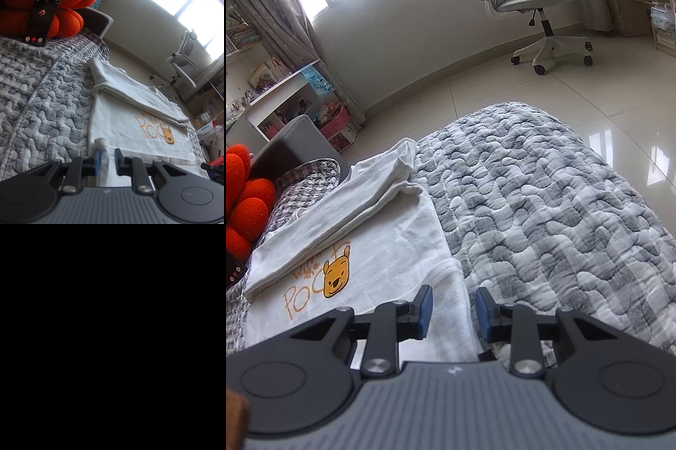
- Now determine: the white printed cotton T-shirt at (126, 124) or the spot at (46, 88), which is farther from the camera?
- The white printed cotton T-shirt at (126, 124) is deeper.
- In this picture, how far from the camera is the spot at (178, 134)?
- The spot at (178, 134) sits about 35.0 centimetres away.
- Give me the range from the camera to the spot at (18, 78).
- It's about 19.9 centimetres away.
